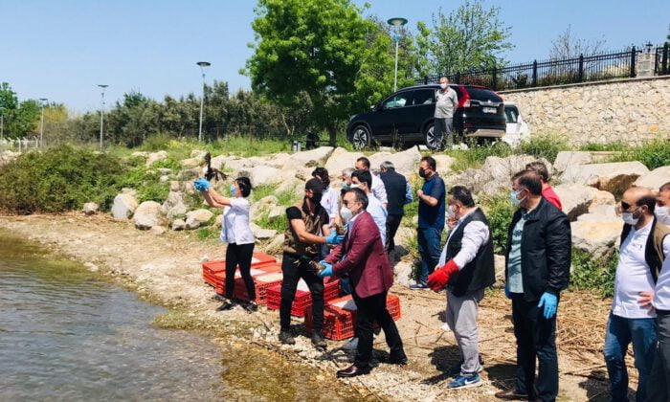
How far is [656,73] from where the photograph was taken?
17797 millimetres

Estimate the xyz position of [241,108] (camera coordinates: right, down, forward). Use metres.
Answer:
(-5.71, -5.65, 34.72)

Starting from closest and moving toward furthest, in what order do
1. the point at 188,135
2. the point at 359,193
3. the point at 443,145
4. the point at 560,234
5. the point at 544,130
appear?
1. the point at 560,234
2. the point at 359,193
3. the point at 443,145
4. the point at 544,130
5. the point at 188,135

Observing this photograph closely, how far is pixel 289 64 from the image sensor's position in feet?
77.2

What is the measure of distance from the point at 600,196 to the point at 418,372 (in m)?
5.58

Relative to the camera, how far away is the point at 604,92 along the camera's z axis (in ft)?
61.0

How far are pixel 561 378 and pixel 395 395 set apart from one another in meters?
1.56

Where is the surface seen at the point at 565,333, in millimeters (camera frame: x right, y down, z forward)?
(2508, 1444, 6184)

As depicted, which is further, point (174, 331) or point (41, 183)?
point (41, 183)

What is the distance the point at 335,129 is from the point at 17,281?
18402mm

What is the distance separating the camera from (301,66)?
77.0 ft

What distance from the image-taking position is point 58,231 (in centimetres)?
1360

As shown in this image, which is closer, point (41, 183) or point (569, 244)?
point (569, 244)

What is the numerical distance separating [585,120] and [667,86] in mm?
2684

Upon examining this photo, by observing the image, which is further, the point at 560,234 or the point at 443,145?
the point at 443,145

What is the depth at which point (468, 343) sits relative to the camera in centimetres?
493

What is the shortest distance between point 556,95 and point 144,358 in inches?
712

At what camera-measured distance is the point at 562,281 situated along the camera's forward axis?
4.36 meters

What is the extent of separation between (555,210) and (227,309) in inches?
184

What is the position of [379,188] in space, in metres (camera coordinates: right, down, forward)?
(0.60, -0.18, 7.71)

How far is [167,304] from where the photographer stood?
802cm

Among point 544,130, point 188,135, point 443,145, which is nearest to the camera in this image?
point 443,145

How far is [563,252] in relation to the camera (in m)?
4.34
